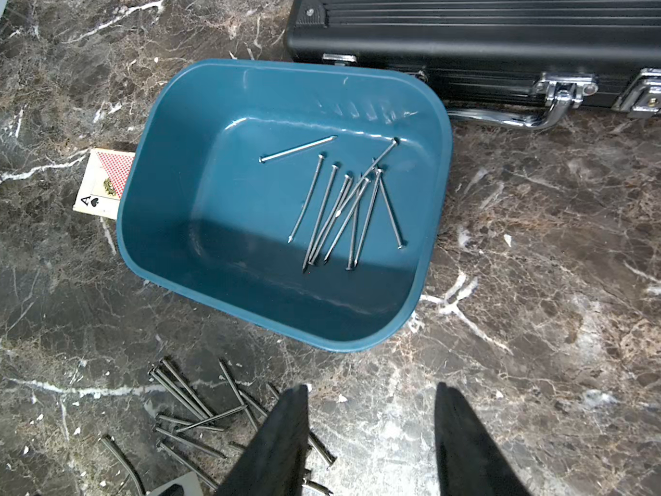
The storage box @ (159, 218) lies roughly 26.1 centimetres from the fingertips.
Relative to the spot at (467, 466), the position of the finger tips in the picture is higher.
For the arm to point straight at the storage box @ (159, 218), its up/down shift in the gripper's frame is 3.9 centimetres down.
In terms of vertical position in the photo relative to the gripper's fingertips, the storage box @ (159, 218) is further up.
